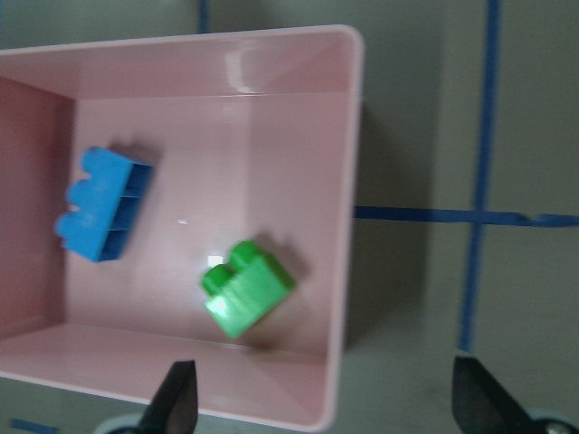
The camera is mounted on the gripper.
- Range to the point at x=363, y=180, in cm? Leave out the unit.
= 33.7
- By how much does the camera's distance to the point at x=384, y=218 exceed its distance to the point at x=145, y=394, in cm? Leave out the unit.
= 5.8
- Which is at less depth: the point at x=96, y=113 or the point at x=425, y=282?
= point at x=425, y=282
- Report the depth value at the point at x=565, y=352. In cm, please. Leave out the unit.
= 30.6
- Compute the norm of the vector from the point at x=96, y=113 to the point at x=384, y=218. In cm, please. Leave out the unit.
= 28.3
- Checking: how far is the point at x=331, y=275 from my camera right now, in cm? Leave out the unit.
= 34.5
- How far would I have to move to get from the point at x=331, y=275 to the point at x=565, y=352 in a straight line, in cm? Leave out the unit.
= 18.0
